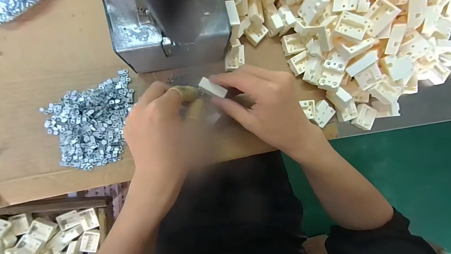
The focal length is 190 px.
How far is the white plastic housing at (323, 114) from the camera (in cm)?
30.1
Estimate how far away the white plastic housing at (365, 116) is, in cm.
31.5
